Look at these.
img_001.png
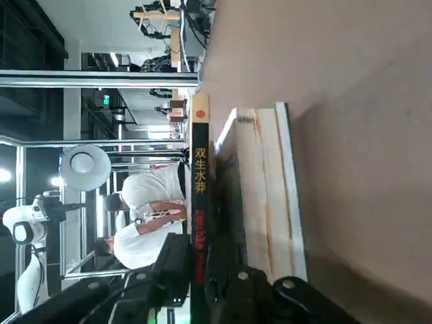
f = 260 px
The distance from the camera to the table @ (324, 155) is 17 cm.
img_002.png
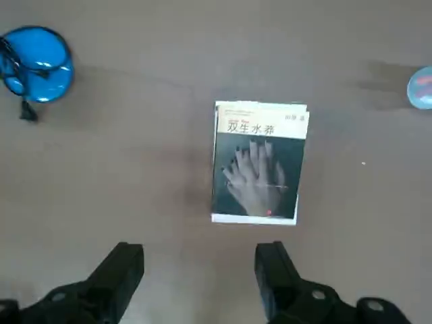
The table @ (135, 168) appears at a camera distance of 55 cm.
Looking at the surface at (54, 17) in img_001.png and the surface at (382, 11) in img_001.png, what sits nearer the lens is the surface at (382, 11) in img_001.png.
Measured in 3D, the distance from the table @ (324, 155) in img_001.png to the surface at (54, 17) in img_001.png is 648 cm.
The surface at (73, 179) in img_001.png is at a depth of 62 cm.
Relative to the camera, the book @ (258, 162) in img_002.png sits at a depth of 49 cm.
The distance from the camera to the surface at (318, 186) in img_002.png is 56 cm.
